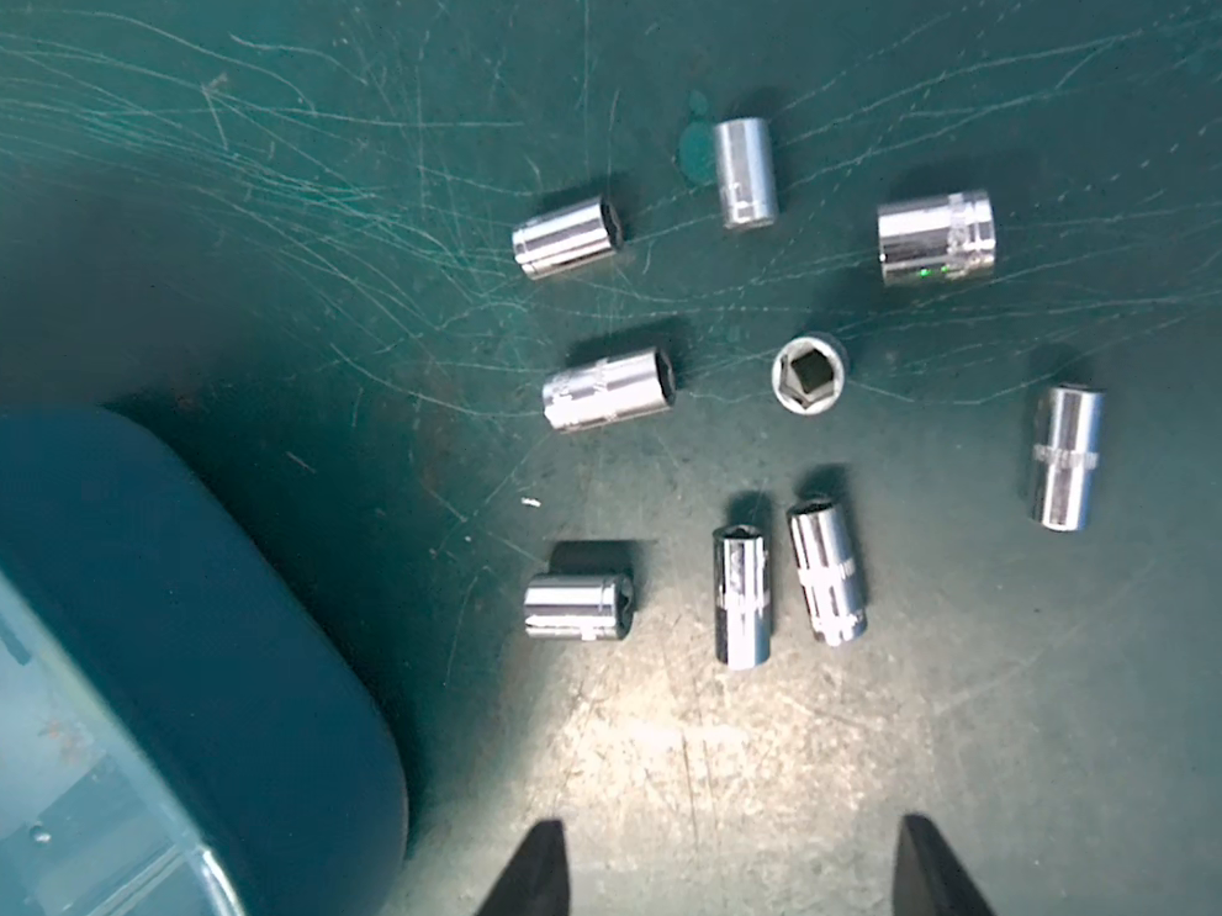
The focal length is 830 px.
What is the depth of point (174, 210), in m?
0.199
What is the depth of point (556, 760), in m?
0.197
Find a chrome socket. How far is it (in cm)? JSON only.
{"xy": [609, 392], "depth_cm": 17.3}
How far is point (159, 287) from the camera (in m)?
0.203
